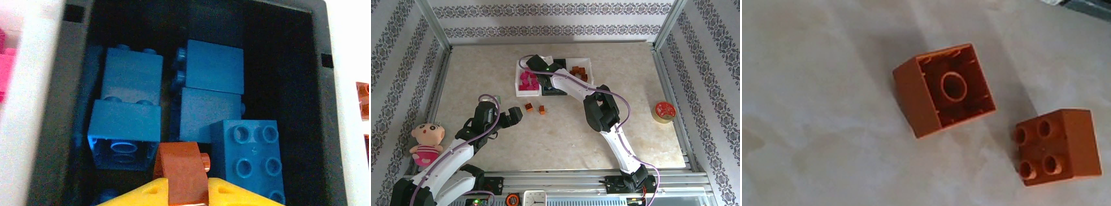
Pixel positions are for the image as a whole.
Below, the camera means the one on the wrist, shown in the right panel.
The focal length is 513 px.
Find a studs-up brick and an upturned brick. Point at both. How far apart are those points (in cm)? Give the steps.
Studs-up brick: at (1055, 145), depth ≈ 23.1 cm
Upturned brick: at (945, 91), depth ≈ 22.1 cm
Offset across the image ≈ 5.6 cm
Depth offset = 23.1 − 22.1 = 1.0 cm
Distance = √(offset across the image² + depth offset²) = √(5.6² + 1.0²) = 5.7 cm
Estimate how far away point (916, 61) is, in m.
0.203
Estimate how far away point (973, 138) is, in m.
0.239
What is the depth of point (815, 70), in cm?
20.6
